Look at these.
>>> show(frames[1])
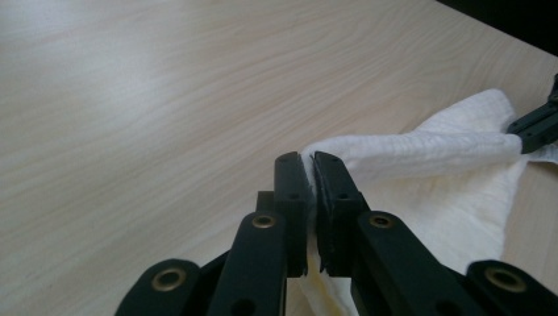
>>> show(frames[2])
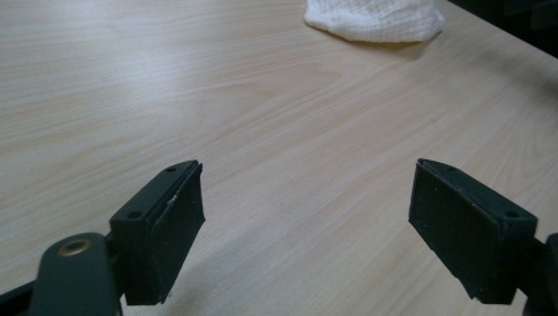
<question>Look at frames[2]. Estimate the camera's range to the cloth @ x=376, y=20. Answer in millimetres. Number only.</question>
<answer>325</answer>
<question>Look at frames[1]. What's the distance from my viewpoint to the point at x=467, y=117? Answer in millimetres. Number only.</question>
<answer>255</answer>
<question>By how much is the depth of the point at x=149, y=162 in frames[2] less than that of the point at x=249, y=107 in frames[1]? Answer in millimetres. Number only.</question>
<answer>67</answer>
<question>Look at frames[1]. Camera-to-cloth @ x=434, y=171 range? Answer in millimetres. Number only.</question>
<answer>202</answer>
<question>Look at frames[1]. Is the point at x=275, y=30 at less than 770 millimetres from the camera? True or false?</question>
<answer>true</answer>
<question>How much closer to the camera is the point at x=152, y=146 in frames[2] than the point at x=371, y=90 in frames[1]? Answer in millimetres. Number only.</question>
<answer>108</answer>
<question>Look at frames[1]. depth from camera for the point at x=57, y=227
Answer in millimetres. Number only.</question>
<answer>147</answer>
